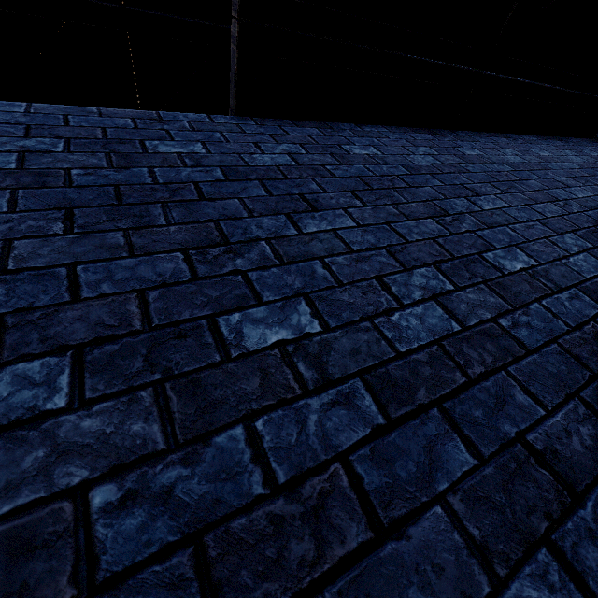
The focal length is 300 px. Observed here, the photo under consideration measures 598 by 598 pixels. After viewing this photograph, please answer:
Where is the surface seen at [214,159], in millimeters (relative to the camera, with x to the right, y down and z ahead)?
(-529, -873, 1869)

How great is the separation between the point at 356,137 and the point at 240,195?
170cm

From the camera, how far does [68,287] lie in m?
0.99

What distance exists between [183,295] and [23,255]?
0.57m

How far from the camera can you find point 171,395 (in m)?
0.81

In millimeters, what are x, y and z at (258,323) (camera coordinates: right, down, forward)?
(-141, 86, 1035)

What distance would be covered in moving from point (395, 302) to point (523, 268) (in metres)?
0.96

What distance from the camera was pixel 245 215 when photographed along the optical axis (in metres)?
1.49

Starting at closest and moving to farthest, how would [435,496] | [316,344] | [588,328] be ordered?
[435,496]
[316,344]
[588,328]

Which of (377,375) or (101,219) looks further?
(101,219)

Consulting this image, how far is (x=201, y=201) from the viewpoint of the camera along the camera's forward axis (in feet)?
4.94

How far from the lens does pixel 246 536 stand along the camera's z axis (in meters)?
0.63

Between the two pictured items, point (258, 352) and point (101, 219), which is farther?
point (101, 219)

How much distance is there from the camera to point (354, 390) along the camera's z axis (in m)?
0.93

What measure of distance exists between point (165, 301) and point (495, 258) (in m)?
1.72

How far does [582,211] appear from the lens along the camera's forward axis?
8.36 ft

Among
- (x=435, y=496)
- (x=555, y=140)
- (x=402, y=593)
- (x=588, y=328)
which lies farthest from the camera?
(x=555, y=140)

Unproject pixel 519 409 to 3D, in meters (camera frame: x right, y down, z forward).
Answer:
(0.74, 0.37, 1.00)

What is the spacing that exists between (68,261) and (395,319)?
1229mm

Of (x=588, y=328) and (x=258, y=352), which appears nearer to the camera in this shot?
(x=258, y=352)

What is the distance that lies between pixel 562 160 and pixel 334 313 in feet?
14.9

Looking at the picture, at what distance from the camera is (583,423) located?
1.01m

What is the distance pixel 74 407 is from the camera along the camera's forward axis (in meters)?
0.74
